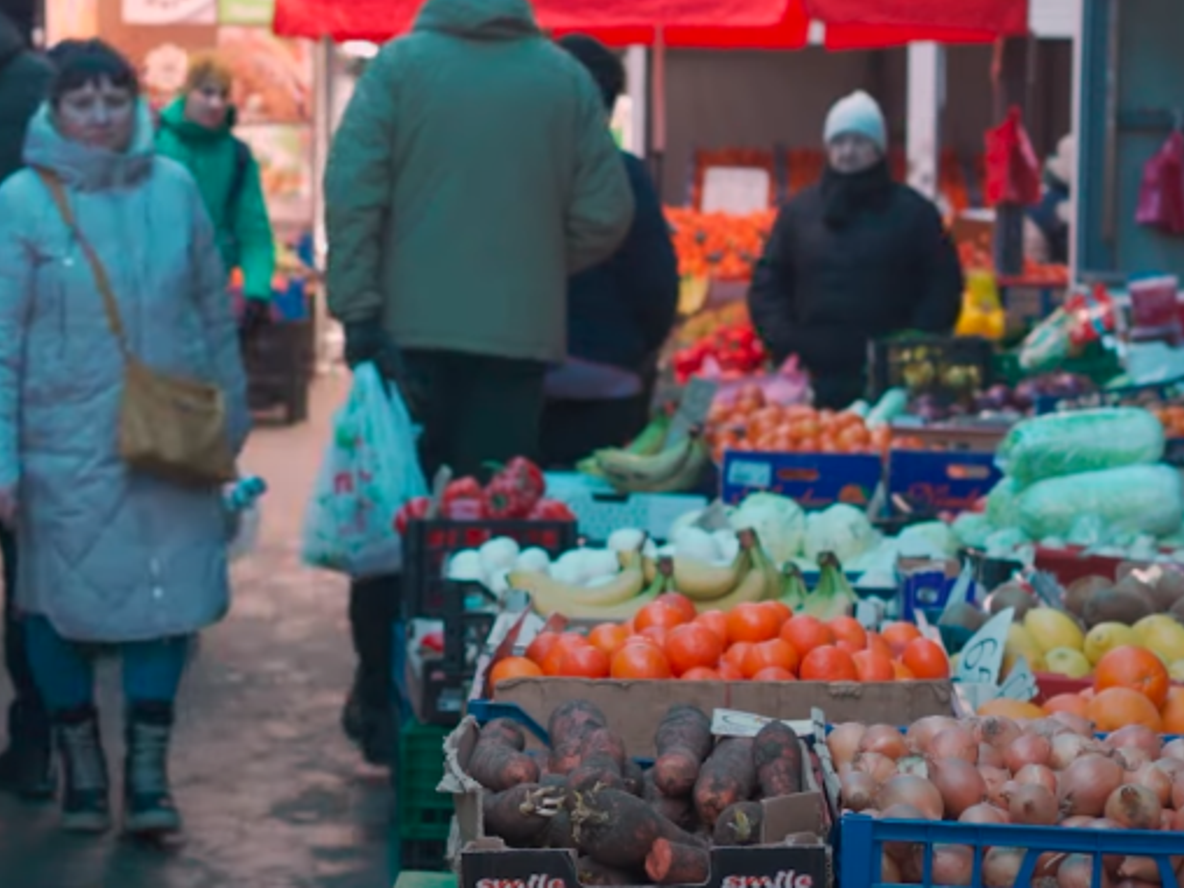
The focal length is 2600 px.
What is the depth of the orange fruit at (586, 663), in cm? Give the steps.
Opposite edges: (558, 660), (610, 664)
Real size ≈ 9.1 cm
Size in the image = √((610 - 558)² + (664 - 660)²) = 52 px
Depth = focal length × real size / size in the image = 2600 × 9.1 / 52 = 455.0 cm
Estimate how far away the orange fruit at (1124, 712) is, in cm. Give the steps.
Opposite edges: (1088, 709), (1158, 710)
Real size ≈ 11.6 cm
Size in the image = √((1158 - 1088)² + (710 - 709)²) = 70 px
Depth = focal length × real size / size in the image = 2600 × 11.6 / 70 = 430.9 cm
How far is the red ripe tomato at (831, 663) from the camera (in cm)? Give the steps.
Opposite edges: (798, 670), (857, 670)
Real size ≈ 9.9 cm
Size in the image = 857 - 798 = 59 px
Depth = focal length × real size / size in the image = 2600 × 9.9 / 59 = 436.3 cm
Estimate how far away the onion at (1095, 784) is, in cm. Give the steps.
Opposite edges: (1060, 781), (1122, 781)
Real size ≈ 8.5 cm
Size in the image = 1122 - 1060 = 62 px
Depth = focal length × real size / size in the image = 2600 × 8.5 / 62 = 356.5 cm
